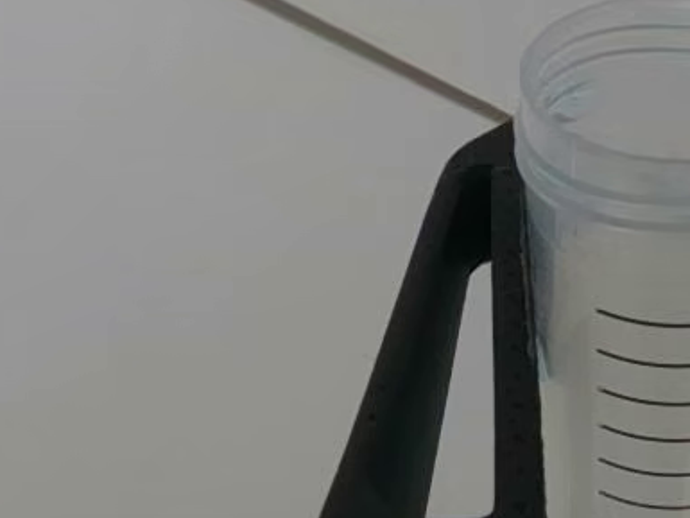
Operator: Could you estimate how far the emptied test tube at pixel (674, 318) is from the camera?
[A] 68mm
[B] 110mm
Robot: [B] 110mm
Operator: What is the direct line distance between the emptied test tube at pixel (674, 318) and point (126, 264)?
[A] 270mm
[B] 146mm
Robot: [A] 270mm
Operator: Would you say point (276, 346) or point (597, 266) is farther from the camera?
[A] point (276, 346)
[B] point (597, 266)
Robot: [A] point (276, 346)
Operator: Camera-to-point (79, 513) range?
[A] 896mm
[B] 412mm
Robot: [B] 412mm
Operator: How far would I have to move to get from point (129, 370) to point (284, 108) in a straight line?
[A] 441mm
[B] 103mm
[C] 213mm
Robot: [B] 103mm
